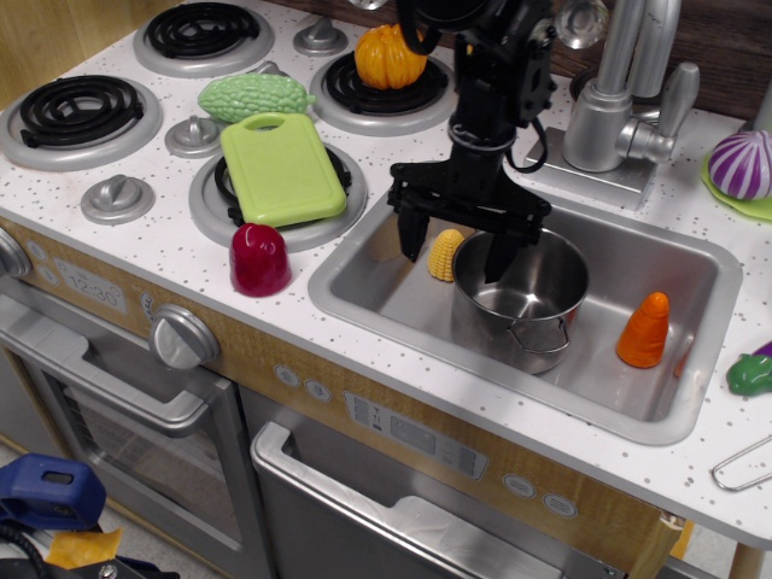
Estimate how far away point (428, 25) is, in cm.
31.8
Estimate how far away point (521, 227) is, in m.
0.462
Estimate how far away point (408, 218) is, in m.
0.476
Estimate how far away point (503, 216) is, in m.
0.473
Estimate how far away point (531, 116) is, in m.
0.416
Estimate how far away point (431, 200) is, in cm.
47.7
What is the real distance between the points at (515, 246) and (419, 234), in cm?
6.5
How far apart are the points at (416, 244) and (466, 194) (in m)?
0.057
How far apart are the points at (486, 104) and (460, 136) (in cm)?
2.6
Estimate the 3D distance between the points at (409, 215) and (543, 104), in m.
0.109
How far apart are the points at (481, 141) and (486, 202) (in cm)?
4.5
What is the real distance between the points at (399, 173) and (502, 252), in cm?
8.3
